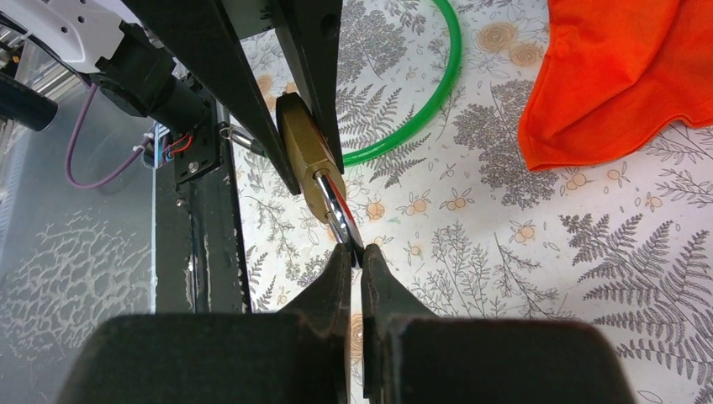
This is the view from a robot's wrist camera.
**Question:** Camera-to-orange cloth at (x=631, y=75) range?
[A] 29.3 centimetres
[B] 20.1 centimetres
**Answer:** [A] 29.3 centimetres

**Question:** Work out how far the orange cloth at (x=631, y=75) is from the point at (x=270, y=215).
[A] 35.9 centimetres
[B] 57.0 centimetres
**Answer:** [A] 35.9 centimetres

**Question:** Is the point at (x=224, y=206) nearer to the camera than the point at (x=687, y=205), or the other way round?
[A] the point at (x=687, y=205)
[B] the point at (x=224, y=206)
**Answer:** [A] the point at (x=687, y=205)

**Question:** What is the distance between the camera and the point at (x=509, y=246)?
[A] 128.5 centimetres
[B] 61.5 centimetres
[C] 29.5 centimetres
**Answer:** [C] 29.5 centimetres

